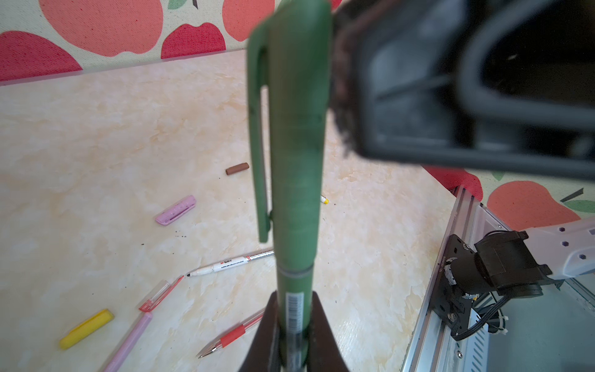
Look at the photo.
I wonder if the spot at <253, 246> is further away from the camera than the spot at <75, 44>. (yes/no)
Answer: No.
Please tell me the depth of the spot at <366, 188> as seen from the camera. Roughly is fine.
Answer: 48cm.
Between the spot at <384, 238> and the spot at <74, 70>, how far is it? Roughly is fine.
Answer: 69cm.
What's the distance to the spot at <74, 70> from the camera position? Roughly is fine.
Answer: 41cm.
